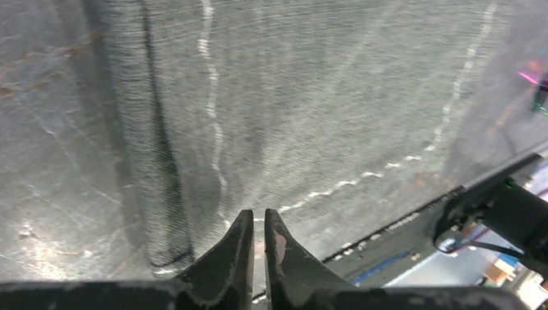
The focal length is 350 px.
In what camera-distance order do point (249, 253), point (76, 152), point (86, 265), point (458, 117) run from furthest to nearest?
point (458, 117) > point (86, 265) > point (76, 152) > point (249, 253)

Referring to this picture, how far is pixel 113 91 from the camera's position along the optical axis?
12.5cm

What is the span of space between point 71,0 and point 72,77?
2.4 centimetres

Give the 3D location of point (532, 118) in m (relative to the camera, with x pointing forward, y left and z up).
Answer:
(0.399, -0.287, 0.040)

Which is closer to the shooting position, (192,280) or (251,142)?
(192,280)

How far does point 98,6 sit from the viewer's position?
0.108 metres

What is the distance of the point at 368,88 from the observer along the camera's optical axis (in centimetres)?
20.1

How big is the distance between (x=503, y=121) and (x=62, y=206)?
0.381 metres

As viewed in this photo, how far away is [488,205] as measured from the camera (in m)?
0.428

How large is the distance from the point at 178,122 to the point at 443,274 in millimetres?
557

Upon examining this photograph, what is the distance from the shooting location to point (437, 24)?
8.16 inches

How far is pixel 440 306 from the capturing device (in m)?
0.032

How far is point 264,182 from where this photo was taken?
7.63 inches

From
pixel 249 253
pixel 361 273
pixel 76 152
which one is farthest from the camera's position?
pixel 361 273

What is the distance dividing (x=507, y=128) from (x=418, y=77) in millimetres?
209

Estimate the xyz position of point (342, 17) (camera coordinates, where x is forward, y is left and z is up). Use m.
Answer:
(0.164, -0.031, 0.062)

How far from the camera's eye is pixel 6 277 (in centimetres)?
13.8

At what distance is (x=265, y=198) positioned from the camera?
202 millimetres

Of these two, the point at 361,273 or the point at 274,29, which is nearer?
the point at 274,29

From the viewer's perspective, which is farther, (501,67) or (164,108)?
(501,67)

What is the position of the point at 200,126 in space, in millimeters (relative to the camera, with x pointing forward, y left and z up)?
(147, 31, 12)

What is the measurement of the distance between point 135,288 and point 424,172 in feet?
1.024

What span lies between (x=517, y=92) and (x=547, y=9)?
0.079 m
